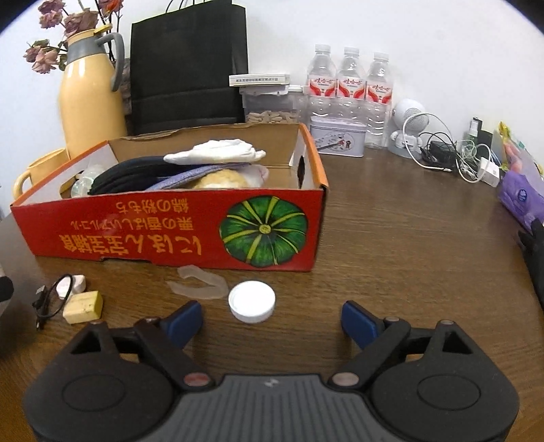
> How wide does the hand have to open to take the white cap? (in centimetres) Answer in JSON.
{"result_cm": 3.1}
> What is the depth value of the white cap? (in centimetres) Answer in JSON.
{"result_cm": 15.9}
